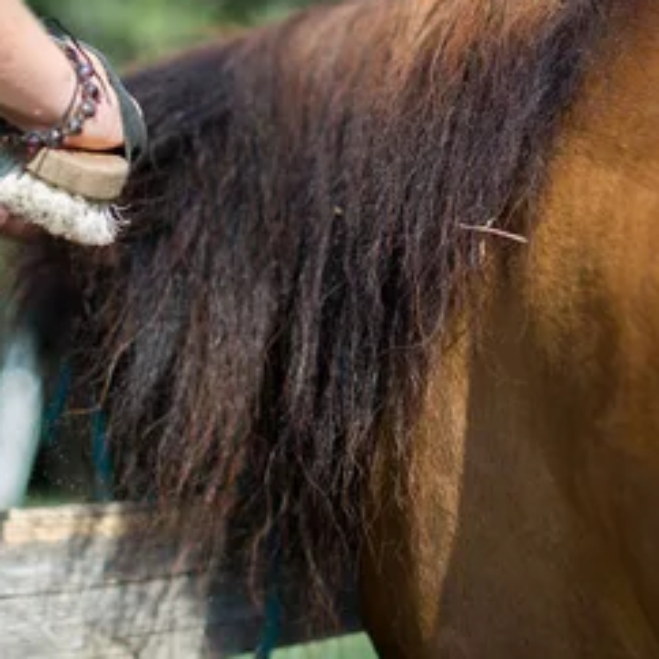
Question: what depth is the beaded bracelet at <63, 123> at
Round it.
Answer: 137 centimeters

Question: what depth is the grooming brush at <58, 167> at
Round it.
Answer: 138 centimeters

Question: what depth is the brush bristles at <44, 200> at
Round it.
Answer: 139 centimeters

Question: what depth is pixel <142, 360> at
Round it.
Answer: 187 centimeters

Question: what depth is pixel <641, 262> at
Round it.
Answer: 141 centimeters

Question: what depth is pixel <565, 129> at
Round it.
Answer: 155 centimeters

